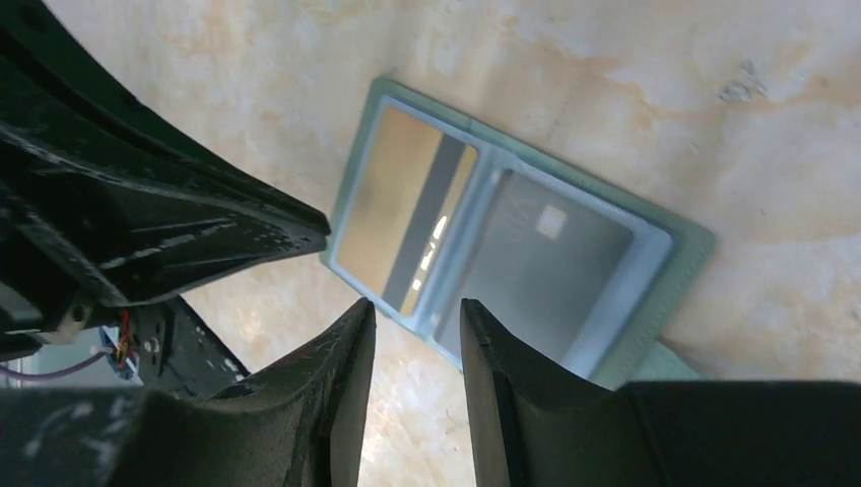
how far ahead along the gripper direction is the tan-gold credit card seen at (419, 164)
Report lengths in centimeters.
roughly 7.5 cm
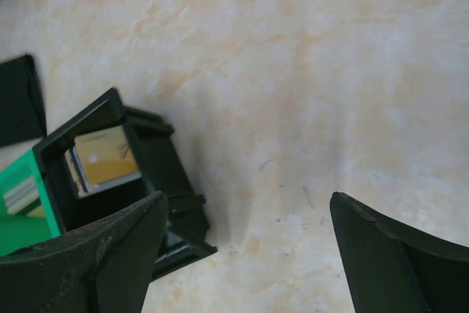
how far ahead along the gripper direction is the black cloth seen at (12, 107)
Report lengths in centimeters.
roughly 23.7 cm
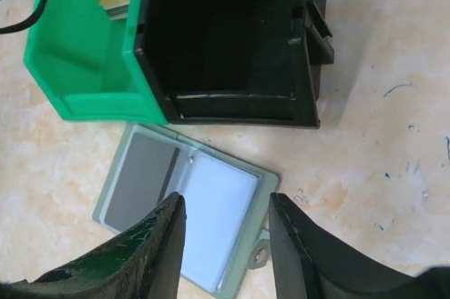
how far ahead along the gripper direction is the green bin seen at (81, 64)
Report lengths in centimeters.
roughly 20.5 cm
